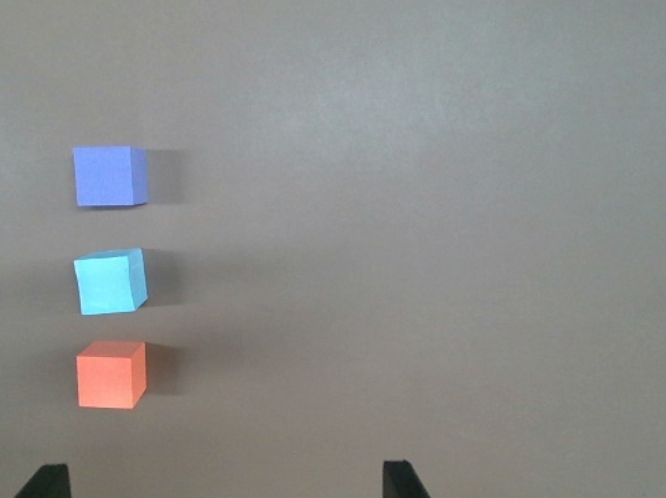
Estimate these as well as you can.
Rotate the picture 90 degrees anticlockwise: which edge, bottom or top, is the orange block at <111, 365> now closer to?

bottom

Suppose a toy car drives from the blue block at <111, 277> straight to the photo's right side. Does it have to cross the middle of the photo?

yes

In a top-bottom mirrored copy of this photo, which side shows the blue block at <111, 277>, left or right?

left

